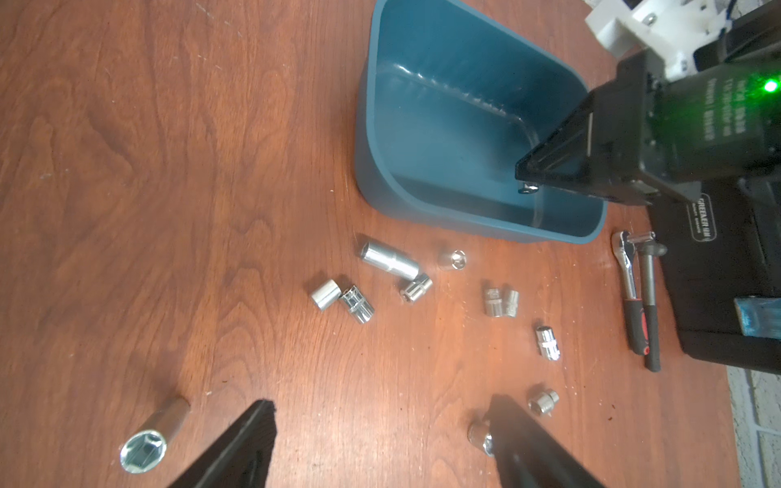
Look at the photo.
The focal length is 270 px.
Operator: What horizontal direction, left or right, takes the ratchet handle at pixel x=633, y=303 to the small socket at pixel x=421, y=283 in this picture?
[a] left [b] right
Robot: [a] left
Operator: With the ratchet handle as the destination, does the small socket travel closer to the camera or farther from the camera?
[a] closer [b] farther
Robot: [b] farther
